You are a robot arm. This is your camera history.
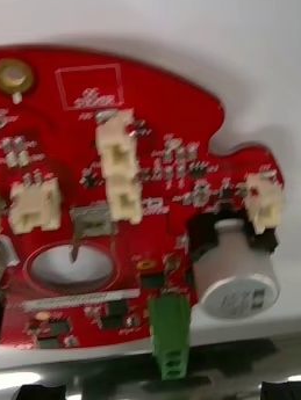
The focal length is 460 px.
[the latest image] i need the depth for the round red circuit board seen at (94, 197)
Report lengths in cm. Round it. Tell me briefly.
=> 9 cm.
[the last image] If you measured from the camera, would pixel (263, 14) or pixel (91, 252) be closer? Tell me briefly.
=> Pixel (263, 14) is in front.
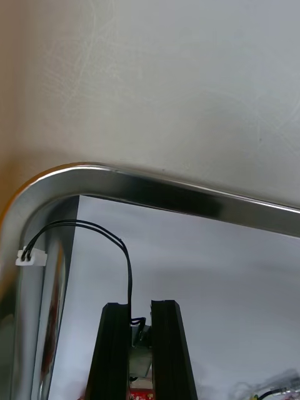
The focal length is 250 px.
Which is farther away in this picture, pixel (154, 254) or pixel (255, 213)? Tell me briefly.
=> It's pixel (154, 254).
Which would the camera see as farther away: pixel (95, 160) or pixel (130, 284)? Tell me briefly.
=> It would be pixel (130, 284).
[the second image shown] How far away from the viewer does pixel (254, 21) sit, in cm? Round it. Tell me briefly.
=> Roughly 10 cm from the viewpoint.
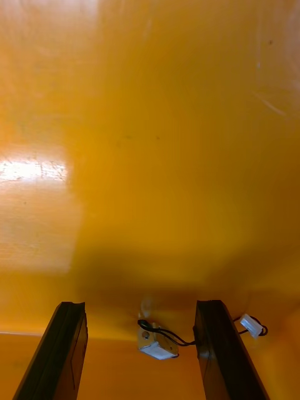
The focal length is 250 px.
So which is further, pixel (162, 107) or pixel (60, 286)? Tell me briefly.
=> Pixel (60, 286) is farther.
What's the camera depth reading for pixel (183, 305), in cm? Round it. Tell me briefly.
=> I'd say 11 cm.
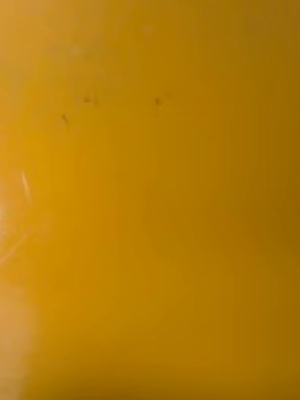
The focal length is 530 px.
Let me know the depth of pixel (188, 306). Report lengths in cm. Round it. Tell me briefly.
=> Depth: 7 cm.
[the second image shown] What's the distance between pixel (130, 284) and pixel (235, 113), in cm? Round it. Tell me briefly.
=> I'd say 11 cm.
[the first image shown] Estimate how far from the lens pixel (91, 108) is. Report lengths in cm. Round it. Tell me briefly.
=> About 7 cm from the camera.
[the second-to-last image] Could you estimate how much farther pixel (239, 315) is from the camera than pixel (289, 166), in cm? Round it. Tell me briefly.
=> I'd say 5 cm.
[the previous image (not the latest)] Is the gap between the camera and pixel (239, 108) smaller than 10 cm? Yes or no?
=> Yes.
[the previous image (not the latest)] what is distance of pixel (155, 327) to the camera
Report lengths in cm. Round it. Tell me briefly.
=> 12 cm from the camera.
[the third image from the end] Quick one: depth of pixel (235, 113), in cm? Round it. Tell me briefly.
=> Looks like 11 cm.
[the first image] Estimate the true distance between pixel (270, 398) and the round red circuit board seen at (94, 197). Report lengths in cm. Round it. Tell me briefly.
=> 6 cm
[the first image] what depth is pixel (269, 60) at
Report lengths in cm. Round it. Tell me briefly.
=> Around 9 cm.
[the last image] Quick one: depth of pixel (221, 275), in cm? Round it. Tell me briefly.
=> 7 cm from the camera.
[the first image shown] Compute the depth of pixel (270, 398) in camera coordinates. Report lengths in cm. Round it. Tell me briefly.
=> Around 10 cm.
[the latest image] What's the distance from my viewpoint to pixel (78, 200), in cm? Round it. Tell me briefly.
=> Around 7 cm.
